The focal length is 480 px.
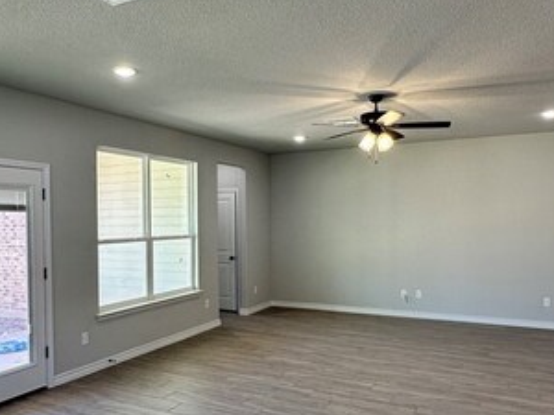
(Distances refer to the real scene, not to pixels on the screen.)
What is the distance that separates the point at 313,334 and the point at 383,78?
3670mm

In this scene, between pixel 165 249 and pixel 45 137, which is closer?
pixel 45 137

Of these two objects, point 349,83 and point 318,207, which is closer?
point 349,83

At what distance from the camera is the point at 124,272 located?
541 centimetres

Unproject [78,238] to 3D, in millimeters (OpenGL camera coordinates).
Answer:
(-1990, -323, -4702)

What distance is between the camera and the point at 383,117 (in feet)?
14.3

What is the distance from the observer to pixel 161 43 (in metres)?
3.10

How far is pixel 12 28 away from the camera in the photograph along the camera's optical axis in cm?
282

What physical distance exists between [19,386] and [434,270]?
18.5ft

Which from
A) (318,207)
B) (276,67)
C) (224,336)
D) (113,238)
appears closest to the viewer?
(276,67)

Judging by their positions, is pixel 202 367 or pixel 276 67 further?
pixel 202 367

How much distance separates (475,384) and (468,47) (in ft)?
9.72

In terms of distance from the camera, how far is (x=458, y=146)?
23.4ft

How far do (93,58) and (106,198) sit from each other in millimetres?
2138

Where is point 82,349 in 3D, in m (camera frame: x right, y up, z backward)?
(-1.95, -1.42, -4.65)

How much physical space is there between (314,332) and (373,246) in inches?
75.9

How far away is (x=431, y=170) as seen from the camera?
7275mm

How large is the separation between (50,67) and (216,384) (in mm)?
3030

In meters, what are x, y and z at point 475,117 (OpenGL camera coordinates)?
(2.22, 1.00, -5.58)

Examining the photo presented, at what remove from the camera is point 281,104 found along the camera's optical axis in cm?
477

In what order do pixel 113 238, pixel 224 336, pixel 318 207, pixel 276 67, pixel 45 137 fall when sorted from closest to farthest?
pixel 276 67 → pixel 45 137 → pixel 113 238 → pixel 224 336 → pixel 318 207

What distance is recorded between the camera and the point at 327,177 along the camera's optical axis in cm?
802

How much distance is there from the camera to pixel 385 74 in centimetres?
382
